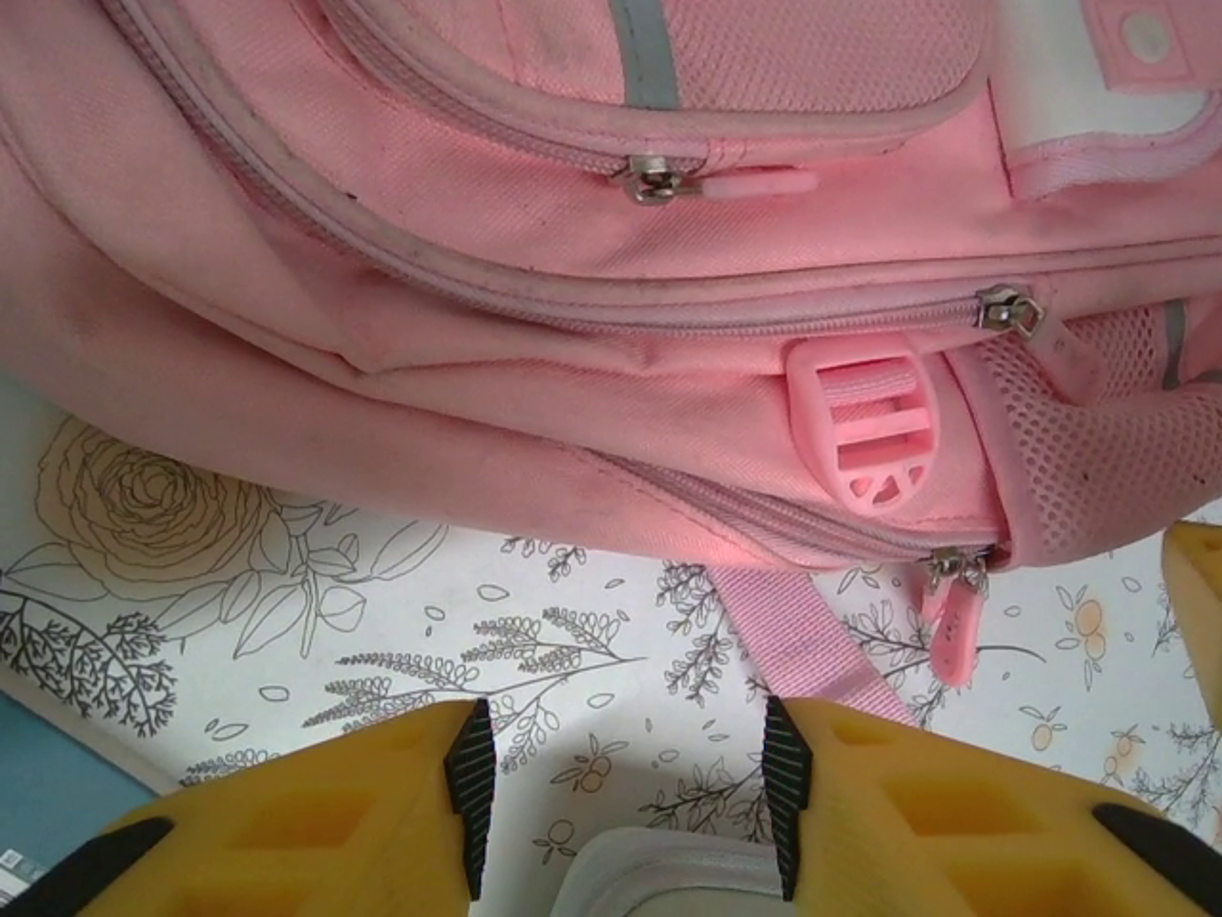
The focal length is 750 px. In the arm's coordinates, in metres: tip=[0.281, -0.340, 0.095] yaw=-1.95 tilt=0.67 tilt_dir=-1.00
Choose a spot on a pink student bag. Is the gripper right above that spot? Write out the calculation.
Pink student bag: at (791, 285)
Spot straight below the gripper: (482, 643)
Error right in the picture: about 0.052 m
Error up in the picture: about 0.073 m
Picture right, in the arm's axes = (cos(yaw), sin(yaw)) = (cos(-1.95), sin(-1.95)) = (-0.370, -0.929)
Picture up, in the arm's axes = (-sin(yaw), cos(yaw)) = (0.929, -0.370)
Move = error right * picture right + error up * picture up = 0.052 * (-0.370, -0.929) + 0.073 * (0.929, -0.370) = (0.049, -0.075) m
Goal = tip + move = (0.281, -0.340) + (0.049, -0.075) = (0.330, -0.415) m
Distance to move = sqrt(0.049^2 + (-0.075)^2) = 0.090 m
Lined up (within 0.02 m)? 0.090 >= 0.02, so no
